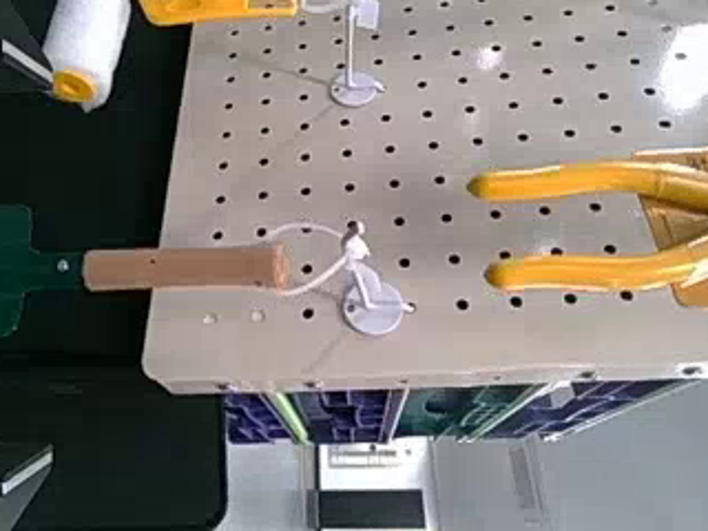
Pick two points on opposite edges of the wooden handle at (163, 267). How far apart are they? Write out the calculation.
Actual span ≈ 8.8 cm
Edges: (85, 269), (286, 266)
Span in the image = √((286 - 85)² + (269 - 266)²) = 201 px
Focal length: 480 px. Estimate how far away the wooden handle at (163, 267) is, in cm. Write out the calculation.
Depth = focal length · actual span / span in the image = 480 · 8.8 / 201 = 21.0 cm
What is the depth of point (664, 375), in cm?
25.1
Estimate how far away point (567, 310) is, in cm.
25.8
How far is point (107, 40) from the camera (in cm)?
29.6
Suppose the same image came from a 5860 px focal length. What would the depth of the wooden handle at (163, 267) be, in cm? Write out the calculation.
Depth = focal length · actual span / span in the image = 5860 · 8.8 / 201 = 256.6 cm
